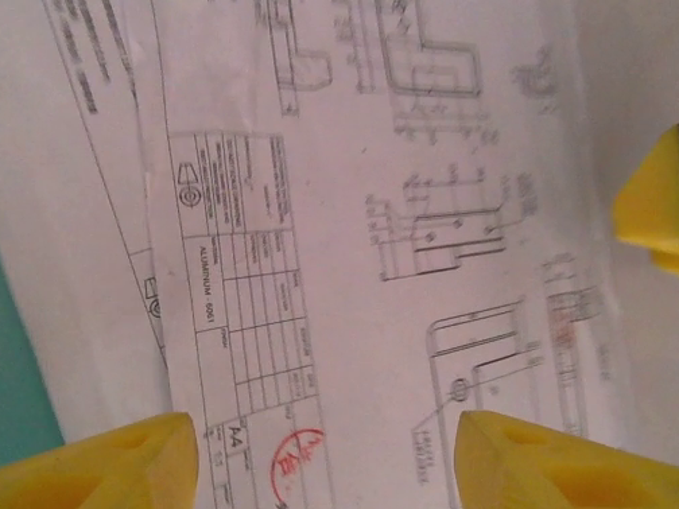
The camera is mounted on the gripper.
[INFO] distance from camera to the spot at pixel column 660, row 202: 15.5cm
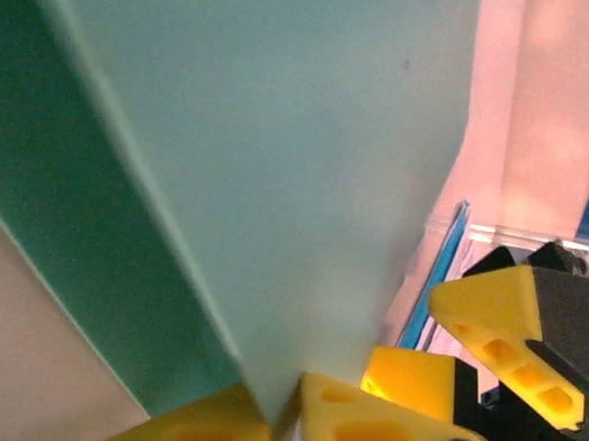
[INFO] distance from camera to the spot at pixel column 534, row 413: 20.0cm
